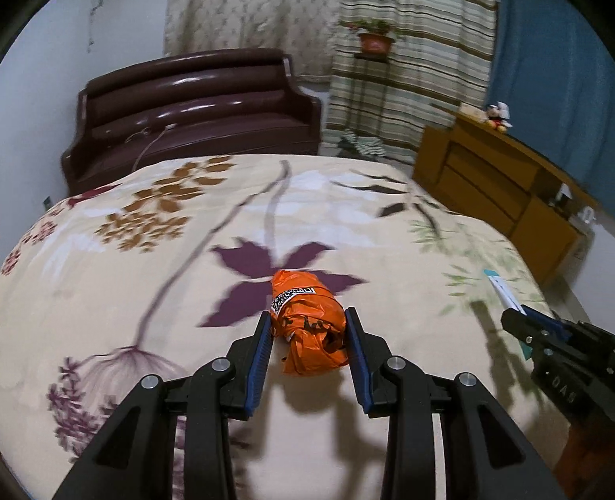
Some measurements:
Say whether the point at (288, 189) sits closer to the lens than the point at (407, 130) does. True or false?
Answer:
true
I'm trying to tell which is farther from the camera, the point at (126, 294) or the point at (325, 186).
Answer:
the point at (325, 186)
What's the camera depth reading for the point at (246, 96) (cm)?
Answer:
170.1 cm
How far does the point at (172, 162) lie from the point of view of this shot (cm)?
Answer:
41.8 cm
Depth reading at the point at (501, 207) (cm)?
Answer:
104.1 cm
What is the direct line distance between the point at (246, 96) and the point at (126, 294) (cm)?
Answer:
206.1 cm
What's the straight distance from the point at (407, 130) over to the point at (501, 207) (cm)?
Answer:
119.2 cm
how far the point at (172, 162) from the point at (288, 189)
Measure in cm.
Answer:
28.1 cm
